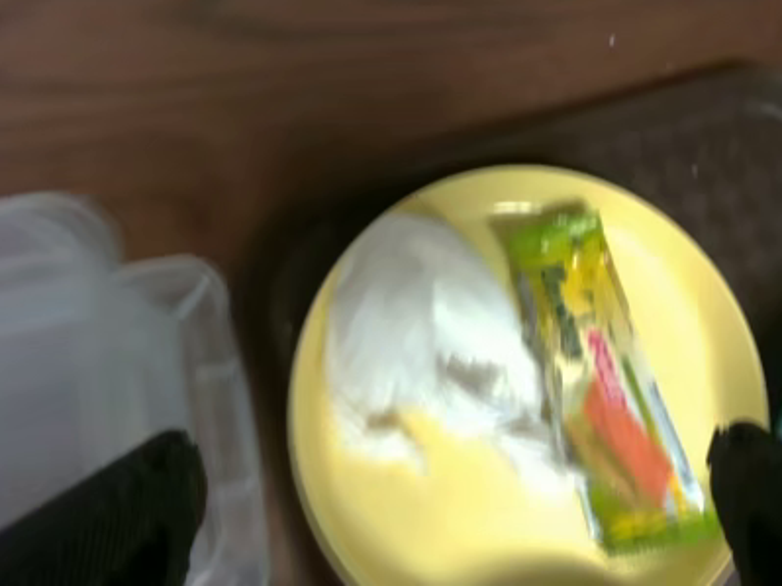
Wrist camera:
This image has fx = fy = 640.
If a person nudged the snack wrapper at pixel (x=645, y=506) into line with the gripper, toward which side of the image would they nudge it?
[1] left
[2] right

1

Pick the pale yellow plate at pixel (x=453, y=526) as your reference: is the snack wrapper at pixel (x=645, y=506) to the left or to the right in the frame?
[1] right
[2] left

1

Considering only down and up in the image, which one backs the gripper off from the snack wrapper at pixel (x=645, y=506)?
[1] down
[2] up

2

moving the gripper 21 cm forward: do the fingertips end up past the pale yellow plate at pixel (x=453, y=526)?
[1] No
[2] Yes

2

